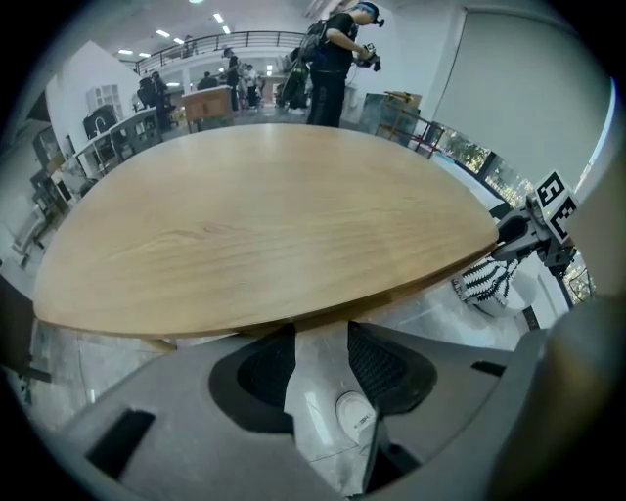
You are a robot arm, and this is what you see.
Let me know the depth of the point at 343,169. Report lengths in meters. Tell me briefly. The depth is 0.161 meters.
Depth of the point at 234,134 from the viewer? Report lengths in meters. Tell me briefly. Close to 0.238 meters.
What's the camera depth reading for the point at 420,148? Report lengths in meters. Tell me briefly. Depth: 1.373 meters.
